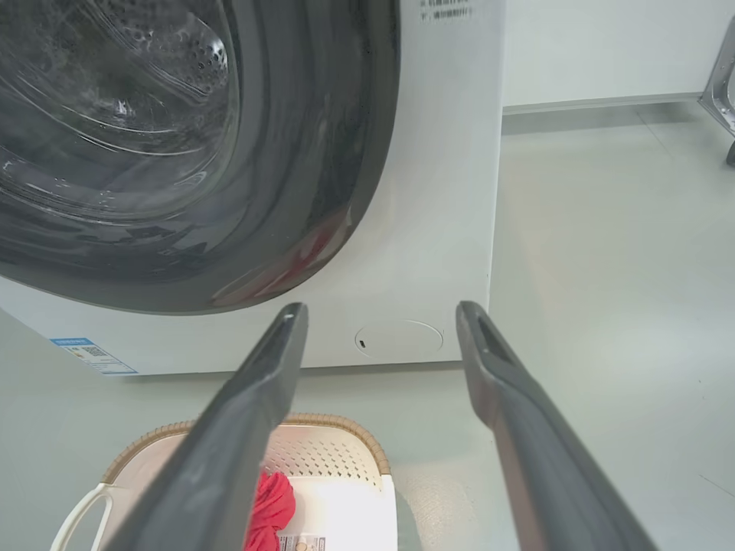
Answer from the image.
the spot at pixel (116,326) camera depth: 48.5 centimetres
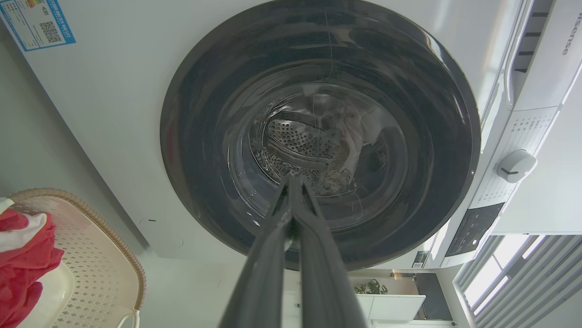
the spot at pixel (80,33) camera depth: 28.0 centimetres
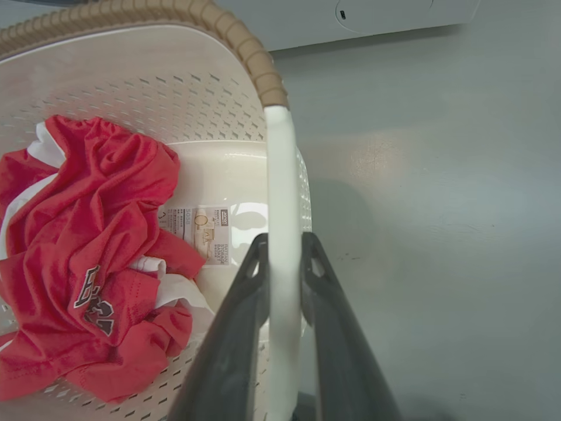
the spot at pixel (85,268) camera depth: 20.8 centimetres
